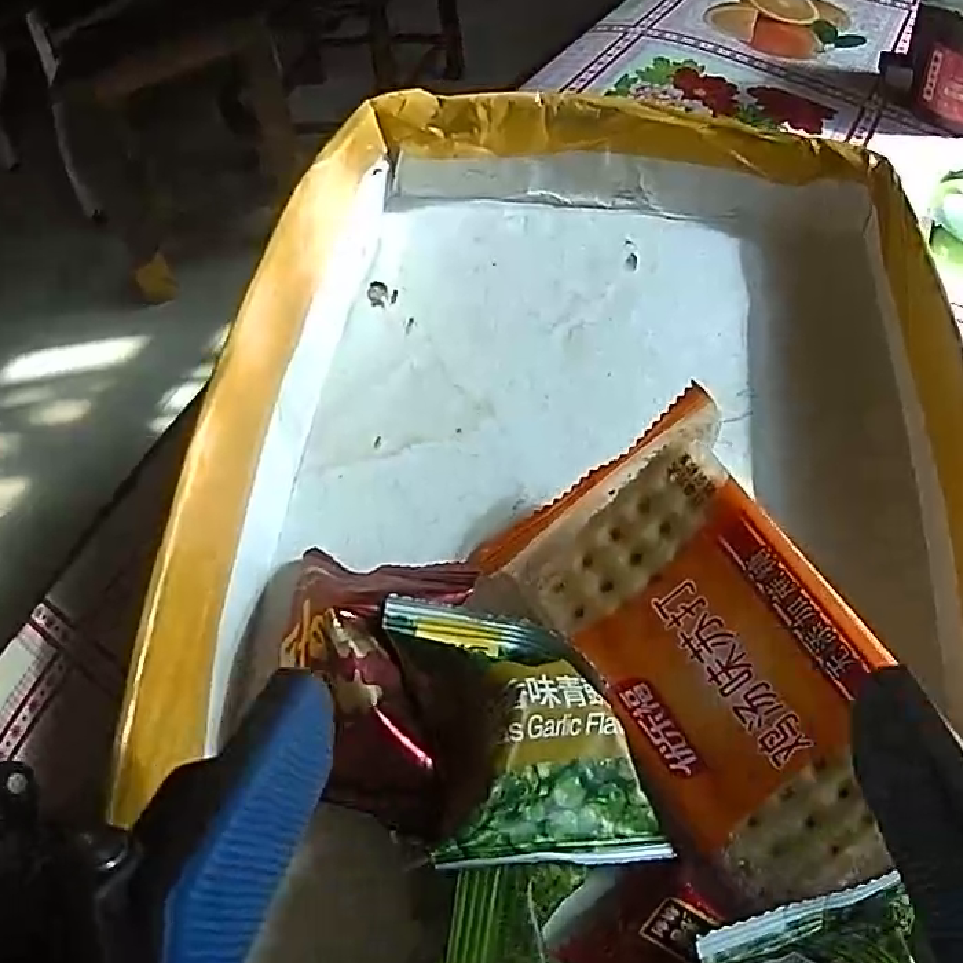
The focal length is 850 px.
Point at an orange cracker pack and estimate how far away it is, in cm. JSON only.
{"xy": [731, 658], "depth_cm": 17.5}
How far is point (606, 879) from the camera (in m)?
0.173
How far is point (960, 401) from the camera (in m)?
0.210
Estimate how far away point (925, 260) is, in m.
0.238
